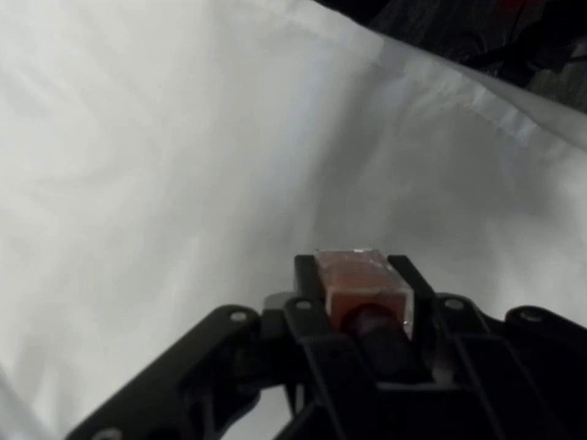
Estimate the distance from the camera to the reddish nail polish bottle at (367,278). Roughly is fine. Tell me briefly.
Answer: Around 14 cm.
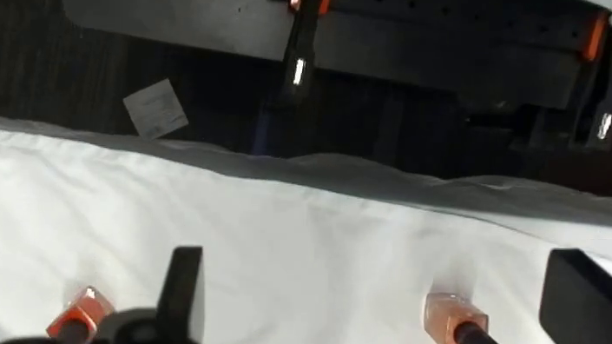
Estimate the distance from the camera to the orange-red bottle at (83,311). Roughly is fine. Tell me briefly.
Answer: Around 39 cm.
